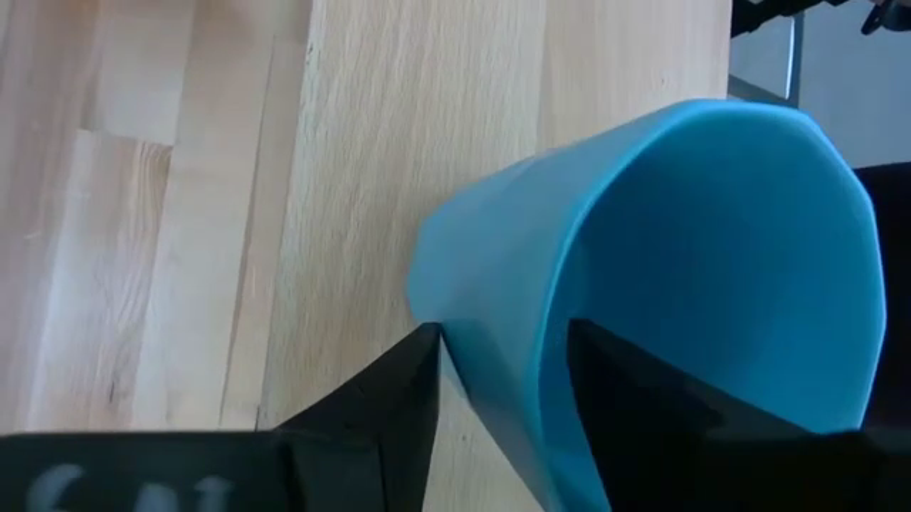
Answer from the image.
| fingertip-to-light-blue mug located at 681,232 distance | 6.7 centimetres |
